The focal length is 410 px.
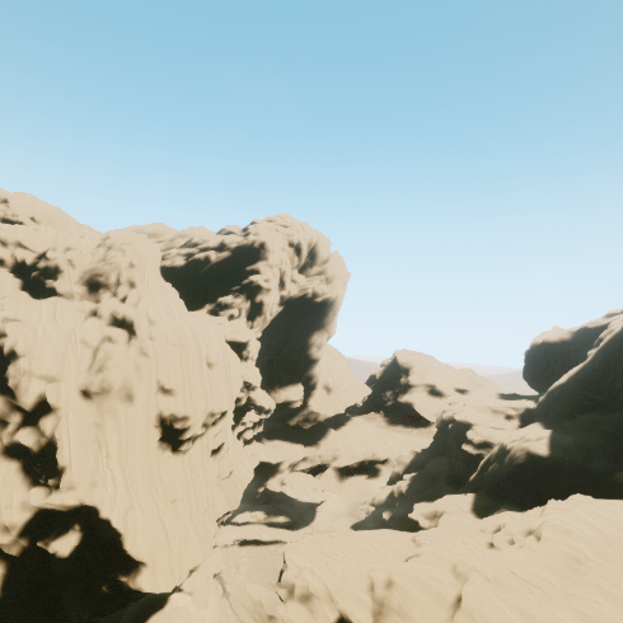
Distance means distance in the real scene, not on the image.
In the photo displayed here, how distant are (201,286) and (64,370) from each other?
2409cm

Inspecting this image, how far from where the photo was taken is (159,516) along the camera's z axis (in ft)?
103

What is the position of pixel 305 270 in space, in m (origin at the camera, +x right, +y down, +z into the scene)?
(-0.86, -6.94, 69.68)

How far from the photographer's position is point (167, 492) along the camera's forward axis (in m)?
34.9

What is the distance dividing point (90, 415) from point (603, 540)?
128 ft

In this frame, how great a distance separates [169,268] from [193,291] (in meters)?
4.89

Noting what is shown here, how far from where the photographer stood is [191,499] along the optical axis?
36.4m

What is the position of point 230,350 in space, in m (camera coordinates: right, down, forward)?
(-9.12, 4.50, 46.80)

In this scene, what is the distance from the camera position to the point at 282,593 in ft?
98.2

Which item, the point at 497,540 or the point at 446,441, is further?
the point at 446,441

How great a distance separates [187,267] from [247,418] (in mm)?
22944

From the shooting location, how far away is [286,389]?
7104 cm

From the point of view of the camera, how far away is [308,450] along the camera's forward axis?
73.5m

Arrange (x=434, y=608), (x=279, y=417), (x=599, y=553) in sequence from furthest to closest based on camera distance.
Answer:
1. (x=279, y=417)
2. (x=599, y=553)
3. (x=434, y=608)

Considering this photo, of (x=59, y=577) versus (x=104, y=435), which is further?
(x=104, y=435)

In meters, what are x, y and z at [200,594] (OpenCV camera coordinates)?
(-13.00, 33.34, 47.92)

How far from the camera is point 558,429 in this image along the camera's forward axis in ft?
148

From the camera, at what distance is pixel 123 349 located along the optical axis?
38.3 meters

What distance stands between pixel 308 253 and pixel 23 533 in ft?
167

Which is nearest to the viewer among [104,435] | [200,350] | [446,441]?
[104,435]

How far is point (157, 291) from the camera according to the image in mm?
48886

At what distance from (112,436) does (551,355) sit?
6915 centimetres

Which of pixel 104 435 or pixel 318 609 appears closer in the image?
pixel 318 609
